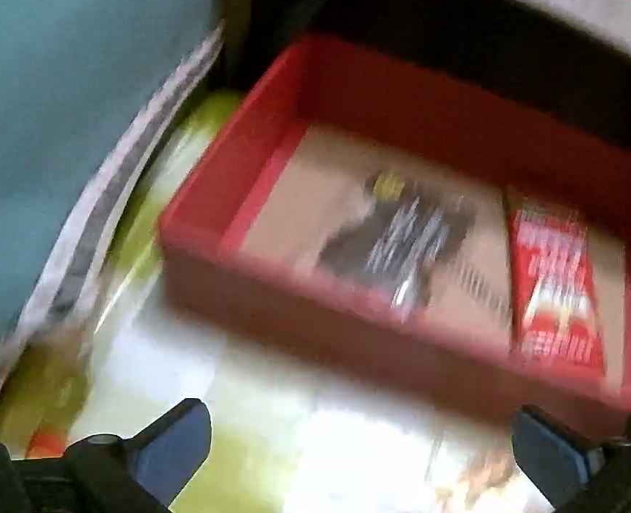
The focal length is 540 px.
please estimate depth for the red snack bag at (553, 283)
Reply in plain English.
0.314 m from the camera.
What's the distance from my viewpoint to the dark snack bag at (401, 240)? Reply in plain English.
Close to 0.313 m.
Need to know the nearer one: the spot at pixel (369, 184) or the spot at pixel (74, 91). Reply in plain English.
The spot at pixel (74, 91).
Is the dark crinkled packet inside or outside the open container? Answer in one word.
Inside
the depth at the red box at (294, 298)? Reply in plain English.
Depth: 0.233 m.
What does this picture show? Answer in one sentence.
It shows a gripper's view of an open red box holding a dark packet and a red packet on a shiny, patterned surface.
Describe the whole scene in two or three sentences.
An open red box with a brown cardboard-like bottom sits on a shiny, patterned surface, holding a dark shiny packet and a red packet. A blue-green item with a striped light and dark edge is at the upper left. Two dark gripper fingers reach in from the bottom corners, and the image is somewhat blurry.
